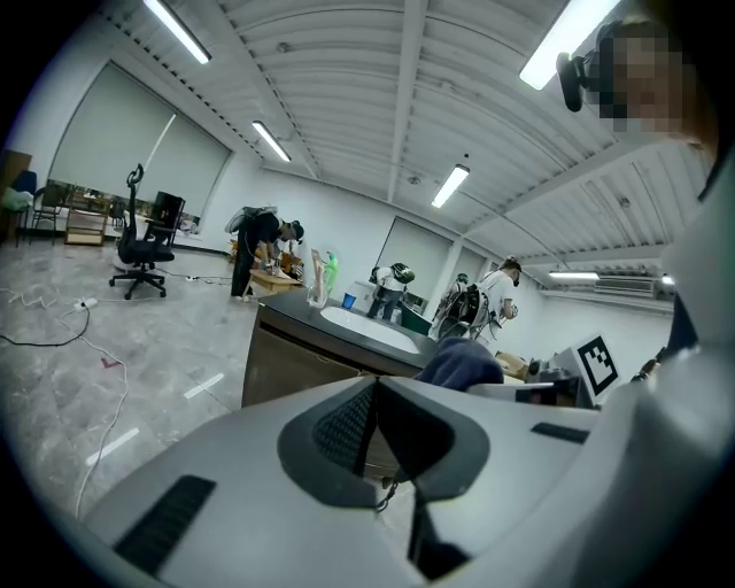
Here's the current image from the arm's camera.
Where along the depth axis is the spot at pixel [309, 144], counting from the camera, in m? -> 2.625
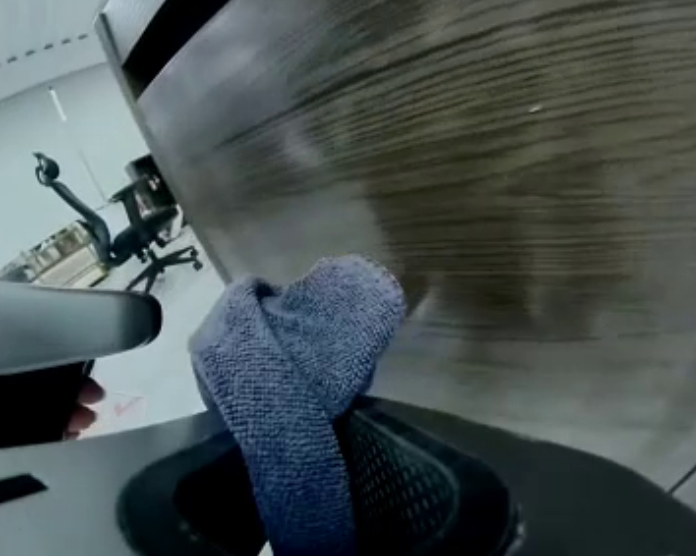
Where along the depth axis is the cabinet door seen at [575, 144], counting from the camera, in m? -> 0.081
